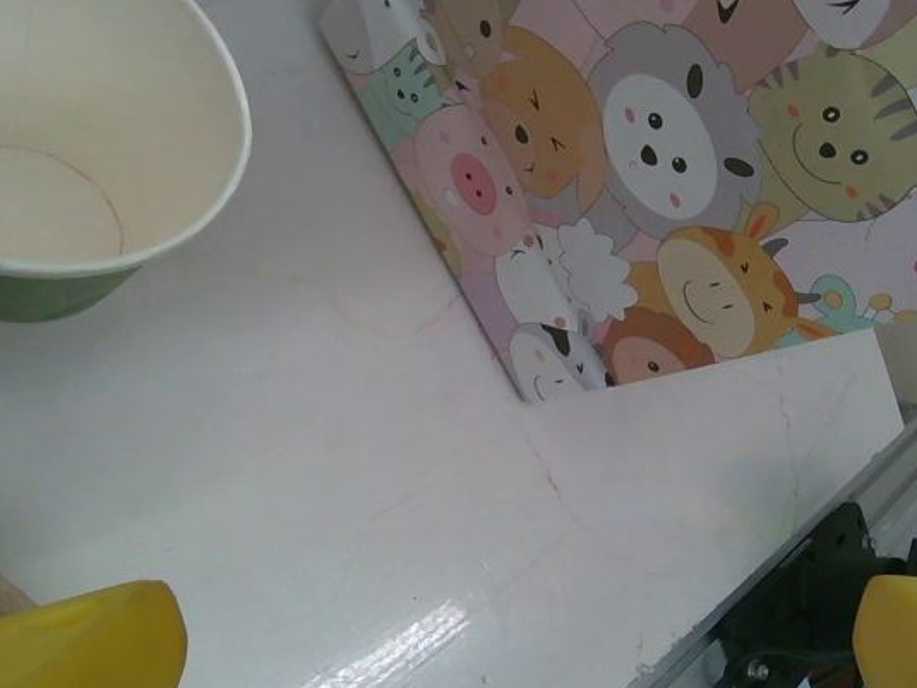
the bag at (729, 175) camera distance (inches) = 8.9
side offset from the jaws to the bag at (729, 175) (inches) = right 2.8
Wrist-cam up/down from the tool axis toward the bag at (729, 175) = up
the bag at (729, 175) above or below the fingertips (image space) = above
